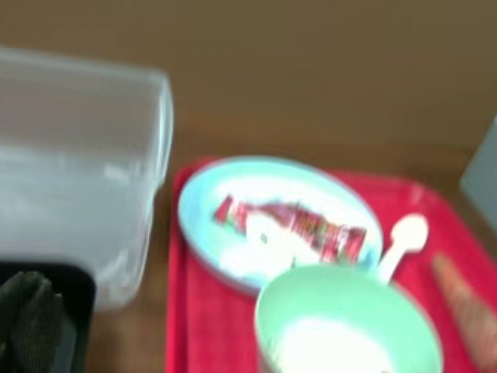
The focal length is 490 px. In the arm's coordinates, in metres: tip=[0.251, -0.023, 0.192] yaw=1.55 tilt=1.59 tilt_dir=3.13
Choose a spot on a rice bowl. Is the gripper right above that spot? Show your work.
Rice bowl: pixel (344, 327)
Going straight down, the gripper lands: below the image
Gap right in the image ≈ 0.085 m
Gap up in the image ≈ 0.183 m
Image right, in the arm's axes = (cos(yaw), sin(yaw)) = (cos(1.55), sin(1.55)) = (0.021, 1.000)
Image up, in the arm's axes = (-sin(yaw), cos(yaw)) = (-1.000, 0.021)
Move = gap right × image right + gap up × image up = 0.085 × (0.021, 1.000) + 0.183 × (-1.000, 0.021) = (-0.181, 0.089) m
Goal = tip + move = (0.251, -0.023) + (-0.181, 0.089) = (0.070, 0.066) m
Length of the move = √((-0.181)² + 0.089²) = 0.202 m
Lined up (within 0.02 m)? 0.202 ≥ 0.02, so no
